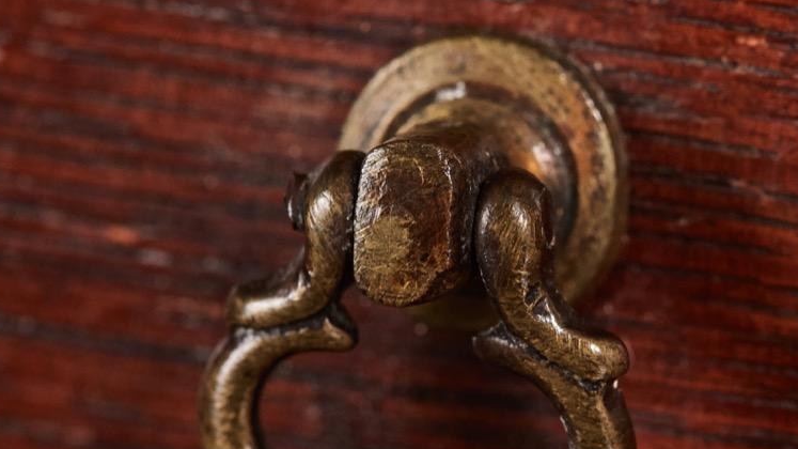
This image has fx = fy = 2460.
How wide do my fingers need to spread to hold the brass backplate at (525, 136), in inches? 0.8 in
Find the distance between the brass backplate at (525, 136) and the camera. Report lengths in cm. 17.6 cm
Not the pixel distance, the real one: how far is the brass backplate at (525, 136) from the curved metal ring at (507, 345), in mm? 19 mm
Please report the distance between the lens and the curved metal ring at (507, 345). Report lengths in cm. 16.5 cm
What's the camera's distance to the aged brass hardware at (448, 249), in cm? 16.1 cm
